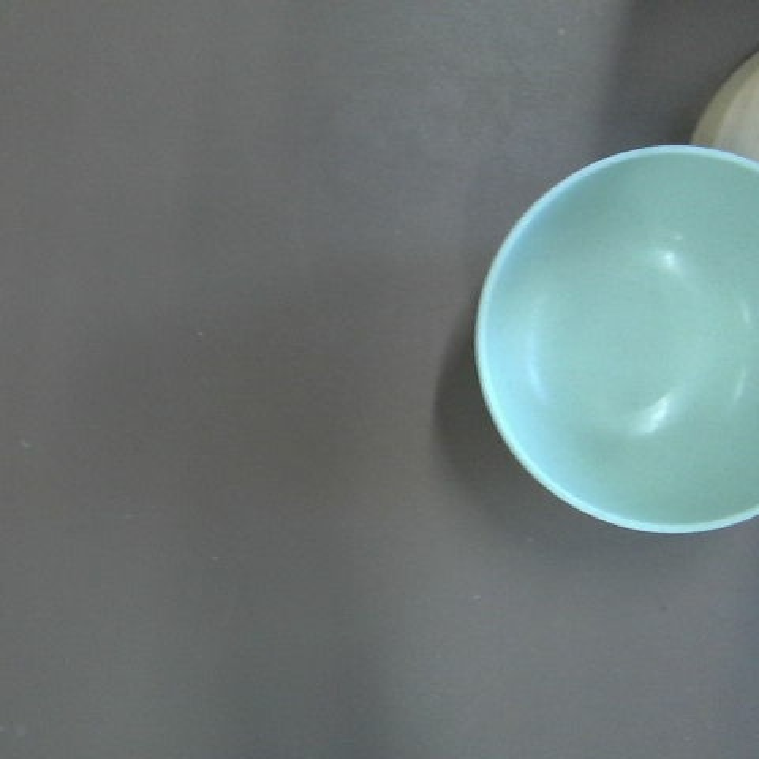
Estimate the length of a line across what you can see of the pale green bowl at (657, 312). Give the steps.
Actual size ≈ 13.3 cm
Edge pixels: (655, 147), (655, 530)
Apparent size = 530 − 147 = 383 px
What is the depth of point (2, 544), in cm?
32.5
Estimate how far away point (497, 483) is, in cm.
31.3
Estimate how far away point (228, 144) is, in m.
0.321
